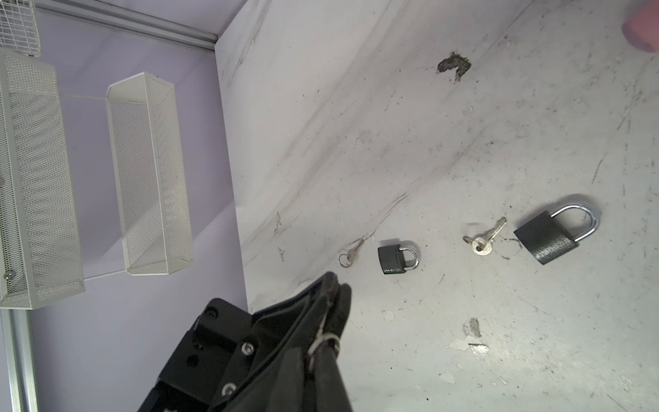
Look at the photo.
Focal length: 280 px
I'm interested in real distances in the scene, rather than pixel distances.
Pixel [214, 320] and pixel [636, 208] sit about 289 millimetres from each other.
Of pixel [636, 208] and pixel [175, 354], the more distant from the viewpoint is pixel [636, 208].
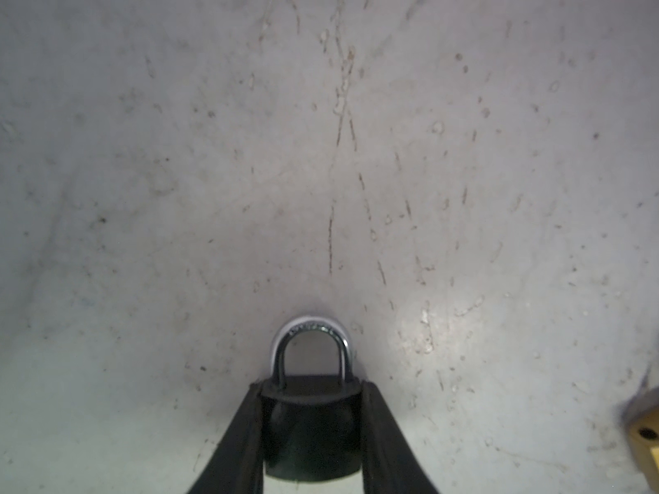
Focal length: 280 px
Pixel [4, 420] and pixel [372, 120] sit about 163 millimetres from each other.
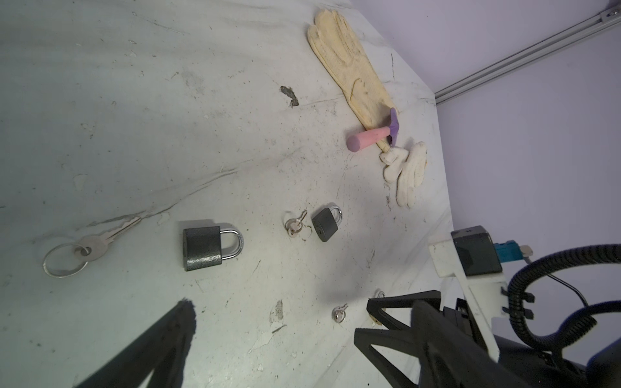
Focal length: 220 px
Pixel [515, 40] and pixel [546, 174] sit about 330 millimetres from each other.
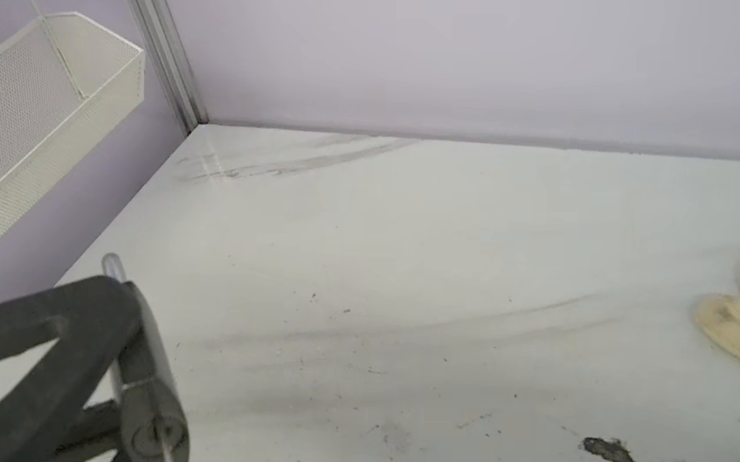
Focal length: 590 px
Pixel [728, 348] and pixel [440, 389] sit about 166 millimetres from each other.
